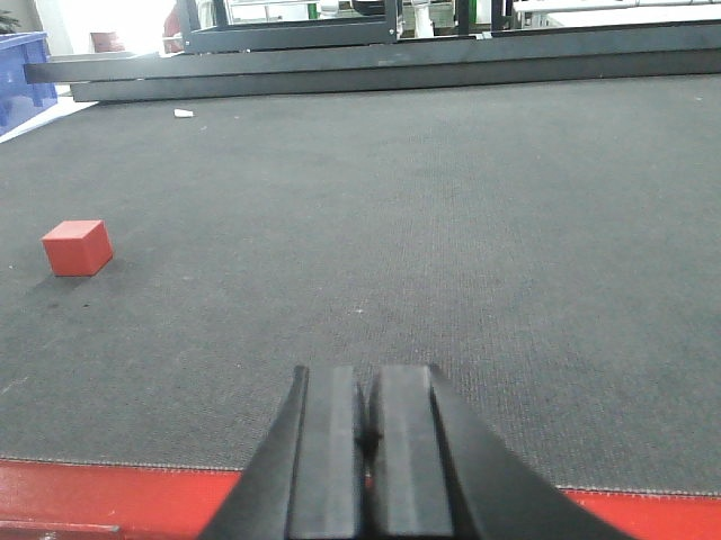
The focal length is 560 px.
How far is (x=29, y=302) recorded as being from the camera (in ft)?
1.415

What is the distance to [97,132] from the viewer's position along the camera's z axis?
927mm

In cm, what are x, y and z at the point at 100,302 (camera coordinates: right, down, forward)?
(-19.4, 3.8, 42.4)

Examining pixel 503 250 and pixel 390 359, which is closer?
pixel 390 359

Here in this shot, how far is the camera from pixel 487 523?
85 millimetres

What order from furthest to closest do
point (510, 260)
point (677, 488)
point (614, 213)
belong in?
point (614, 213), point (510, 260), point (677, 488)

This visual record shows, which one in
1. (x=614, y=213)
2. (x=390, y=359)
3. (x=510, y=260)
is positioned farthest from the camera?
(x=614, y=213)

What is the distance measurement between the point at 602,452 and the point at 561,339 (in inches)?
3.46

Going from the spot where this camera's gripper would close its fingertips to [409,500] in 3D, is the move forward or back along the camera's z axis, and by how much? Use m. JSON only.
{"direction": "back", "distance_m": 0.043}

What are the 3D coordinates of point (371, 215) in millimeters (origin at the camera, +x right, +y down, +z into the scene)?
(11, -35, 533)

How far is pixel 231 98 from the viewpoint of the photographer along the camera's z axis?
108.4 cm

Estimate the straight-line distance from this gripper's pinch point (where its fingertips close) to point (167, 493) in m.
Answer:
0.185

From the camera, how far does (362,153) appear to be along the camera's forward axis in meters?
0.709

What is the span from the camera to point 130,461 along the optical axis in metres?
0.279

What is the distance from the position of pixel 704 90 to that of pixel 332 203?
62.7cm

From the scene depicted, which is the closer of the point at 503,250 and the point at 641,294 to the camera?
the point at 641,294

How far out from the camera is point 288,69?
1.055 metres

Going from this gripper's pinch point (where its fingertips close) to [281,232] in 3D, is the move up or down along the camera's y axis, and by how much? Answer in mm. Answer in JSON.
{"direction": "up", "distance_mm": 48}

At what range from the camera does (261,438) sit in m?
0.284

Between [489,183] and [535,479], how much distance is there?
52.4 cm

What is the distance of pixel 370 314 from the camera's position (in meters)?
0.379

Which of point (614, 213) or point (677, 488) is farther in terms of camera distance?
point (614, 213)

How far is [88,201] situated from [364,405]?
60.8 centimetres

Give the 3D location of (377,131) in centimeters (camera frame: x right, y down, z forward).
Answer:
(2.6, -17.3, 79.9)

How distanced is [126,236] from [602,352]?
421mm

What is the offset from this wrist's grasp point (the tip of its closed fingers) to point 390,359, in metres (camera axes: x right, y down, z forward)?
(0.018, 0.035, 0.214)

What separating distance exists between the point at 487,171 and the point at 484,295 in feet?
0.848
